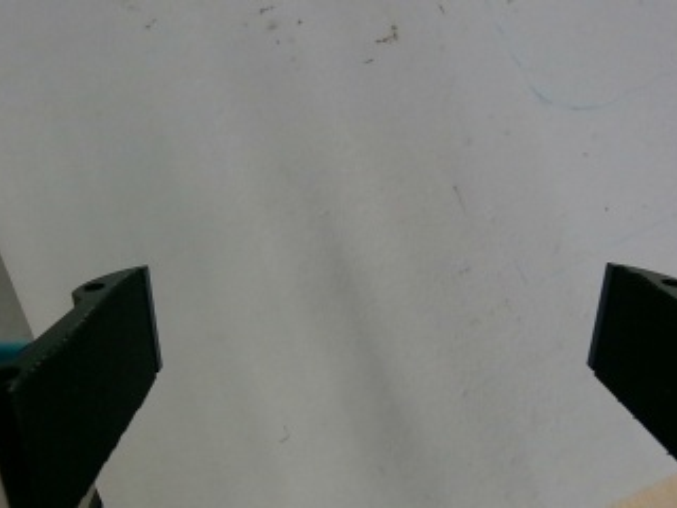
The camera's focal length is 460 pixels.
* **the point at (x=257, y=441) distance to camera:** 23.8 cm.
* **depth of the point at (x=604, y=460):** 24.8 cm.
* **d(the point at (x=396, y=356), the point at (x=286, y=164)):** 11.9 cm.
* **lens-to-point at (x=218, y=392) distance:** 23.9 cm.
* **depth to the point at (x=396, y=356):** 24.5 cm.
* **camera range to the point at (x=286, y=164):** 24.9 cm.
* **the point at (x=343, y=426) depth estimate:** 24.1 cm.
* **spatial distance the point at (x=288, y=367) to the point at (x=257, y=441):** 4.2 cm.
